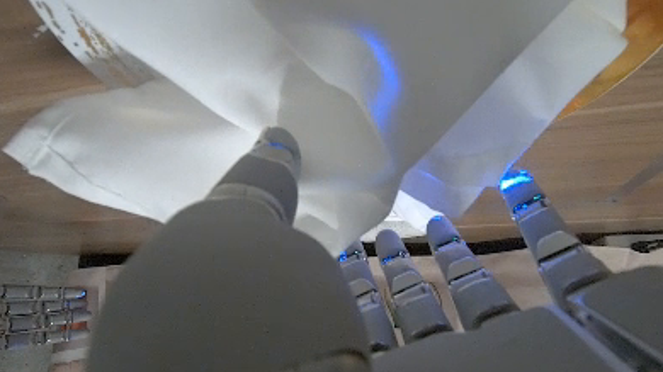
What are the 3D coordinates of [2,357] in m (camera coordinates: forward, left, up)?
(0.894, 0.806, -0.388)

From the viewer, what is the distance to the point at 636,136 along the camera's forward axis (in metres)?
0.283

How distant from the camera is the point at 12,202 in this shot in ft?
1.670

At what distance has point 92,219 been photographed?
0.599 meters

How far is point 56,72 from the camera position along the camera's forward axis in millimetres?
228

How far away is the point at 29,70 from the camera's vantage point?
22.7cm

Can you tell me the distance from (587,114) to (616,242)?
0.467 m

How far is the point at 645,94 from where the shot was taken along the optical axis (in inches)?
9.12

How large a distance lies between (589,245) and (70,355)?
43.46 inches

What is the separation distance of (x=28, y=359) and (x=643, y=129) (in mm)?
1291

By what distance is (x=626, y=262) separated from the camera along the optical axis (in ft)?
1.915

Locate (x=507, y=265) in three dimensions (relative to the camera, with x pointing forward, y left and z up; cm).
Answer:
(65.4, -31.4, -13.2)

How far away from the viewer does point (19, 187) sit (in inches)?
17.67

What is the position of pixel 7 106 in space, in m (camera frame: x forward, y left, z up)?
(0.267, 0.218, 0.048)

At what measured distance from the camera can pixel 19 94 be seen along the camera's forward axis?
25.2 cm
